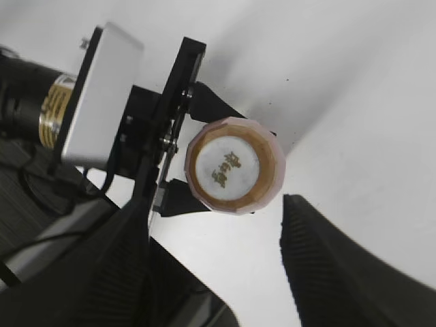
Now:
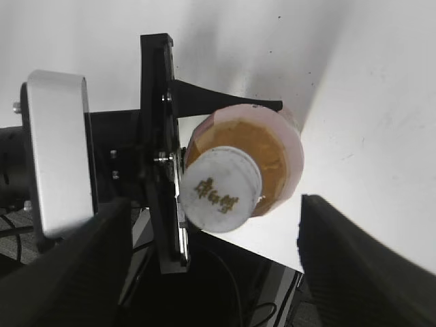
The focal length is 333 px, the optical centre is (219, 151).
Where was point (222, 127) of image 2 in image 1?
[234, 129]
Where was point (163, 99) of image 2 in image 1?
[183, 94]
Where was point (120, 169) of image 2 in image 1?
[129, 136]
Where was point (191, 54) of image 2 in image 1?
[203, 76]
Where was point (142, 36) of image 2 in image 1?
[185, 38]
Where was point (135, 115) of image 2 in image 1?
[156, 97]
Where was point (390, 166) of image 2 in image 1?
hidden
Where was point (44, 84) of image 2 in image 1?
[116, 37]
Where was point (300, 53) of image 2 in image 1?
[292, 111]
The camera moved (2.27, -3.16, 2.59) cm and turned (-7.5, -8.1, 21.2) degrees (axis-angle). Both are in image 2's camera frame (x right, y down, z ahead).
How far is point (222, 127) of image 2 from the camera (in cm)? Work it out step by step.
Same point in image 1: (234, 129)
Lens distortion: small
Without the rotation = (234, 129) rotated by (7.5, 8.1, -21.2) degrees = (264, 72)
Shift in y = 72 − 127 = -55 px
Pixels from centre = 72 − 151 = -79 px
Depth = (focal length × move down − pixels from centre × move ahead) ÷ shift = (333 × (-3.16) − (-79) × 2.59) ÷ (-55) = (-1052.28 − (-204.61)) ÷ (-55) = -847.67 ÷ (-55) = 15.4 cm
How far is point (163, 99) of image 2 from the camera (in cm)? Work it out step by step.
Same point in image 1: (183, 94)
Lens distortion: small
Without the rotation = (183, 94) rotated by (7.5, 8.1, -21.2) degrees = (202, 58)
Shift in y = 58 − 99 = -41 px
Pixels from centre = 58 − 151 = -93 px
Depth = (focal length × move down − pixels from centre × move ahead) ÷ shift = (333 × (-3.16) − (-93) × 2.59) ÷ (-41) = (-1052.28 − (-240.87)) ÷ (-41) = -811.41 ÷ (-41) = 19.8 cm
